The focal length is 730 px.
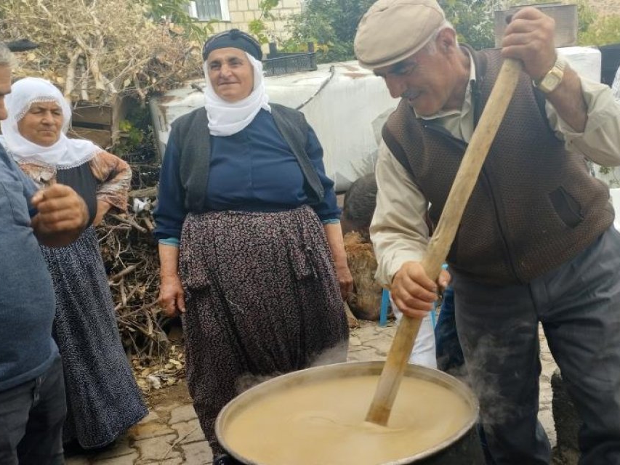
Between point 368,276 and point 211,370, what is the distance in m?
3.04

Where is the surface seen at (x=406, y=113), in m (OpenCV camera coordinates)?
(0.34, -0.42, 2.59)

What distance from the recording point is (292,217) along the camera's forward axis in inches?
136

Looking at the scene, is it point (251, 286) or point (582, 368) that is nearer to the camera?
point (582, 368)

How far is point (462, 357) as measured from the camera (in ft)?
11.5

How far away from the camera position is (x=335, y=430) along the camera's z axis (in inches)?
83.3

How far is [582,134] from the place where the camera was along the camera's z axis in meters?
2.23

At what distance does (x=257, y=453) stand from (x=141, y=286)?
12.9 ft

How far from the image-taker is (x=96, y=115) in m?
6.05

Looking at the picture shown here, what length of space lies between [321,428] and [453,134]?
3.51 ft

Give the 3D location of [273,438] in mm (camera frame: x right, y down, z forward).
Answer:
(-102, 583, 2074)

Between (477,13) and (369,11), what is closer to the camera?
(369,11)

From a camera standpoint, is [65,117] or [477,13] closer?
[65,117]

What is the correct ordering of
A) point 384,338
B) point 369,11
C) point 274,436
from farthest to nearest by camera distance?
1. point 384,338
2. point 369,11
3. point 274,436

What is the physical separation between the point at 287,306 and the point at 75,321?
50.5 inches

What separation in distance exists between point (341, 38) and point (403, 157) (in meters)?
8.86

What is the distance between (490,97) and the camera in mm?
2080

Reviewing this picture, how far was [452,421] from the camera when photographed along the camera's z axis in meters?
2.01

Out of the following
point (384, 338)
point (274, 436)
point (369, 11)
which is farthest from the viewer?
point (384, 338)

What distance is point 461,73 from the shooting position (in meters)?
2.44

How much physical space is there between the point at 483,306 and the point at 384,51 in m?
1.01

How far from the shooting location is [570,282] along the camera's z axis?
2.47 m

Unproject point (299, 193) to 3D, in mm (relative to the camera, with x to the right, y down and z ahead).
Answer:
(-48, -186, 3493)
